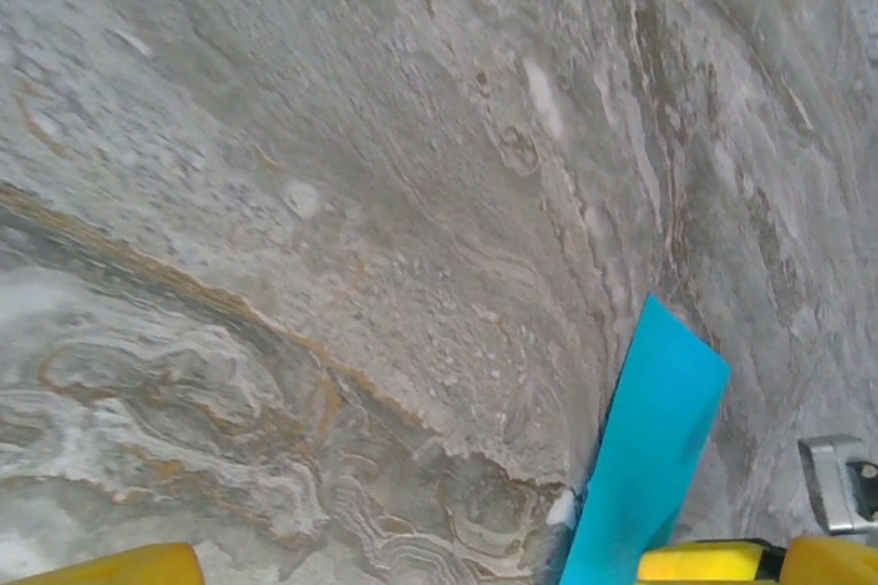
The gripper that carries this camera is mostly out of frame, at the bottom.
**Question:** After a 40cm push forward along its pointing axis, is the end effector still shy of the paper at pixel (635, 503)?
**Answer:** Nope

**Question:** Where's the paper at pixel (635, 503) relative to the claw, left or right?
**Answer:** right

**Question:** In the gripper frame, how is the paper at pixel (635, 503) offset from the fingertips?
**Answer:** 8.0cm right, 13.2cm down, 17.6cm forward

